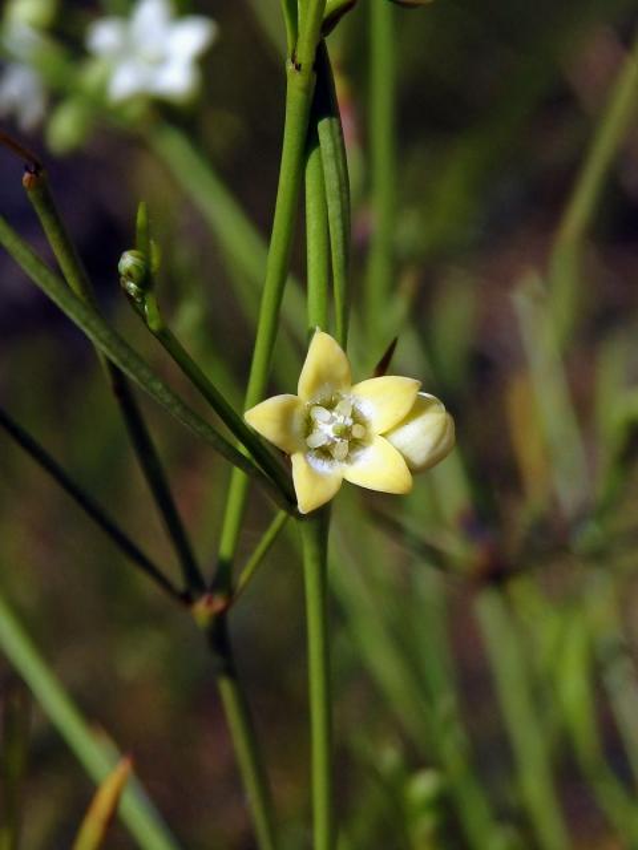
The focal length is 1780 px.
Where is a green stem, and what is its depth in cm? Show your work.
Position in the image: (114, 379)
Edge pixels: (35, 175), (198, 586)
Span in pixels = √((198 − 35)² + (586 − 175)²) = 442 px
Actual span ≈ 2.6 cm
Depth = focal length × actual span ÷ span in pixels = 1780 × 2.6 ÷ 442 = 10.5 cm
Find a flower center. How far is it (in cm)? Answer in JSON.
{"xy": [334, 428], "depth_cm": 9.8}
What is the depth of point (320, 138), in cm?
9.2
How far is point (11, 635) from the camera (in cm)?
11.8
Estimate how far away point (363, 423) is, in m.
0.098
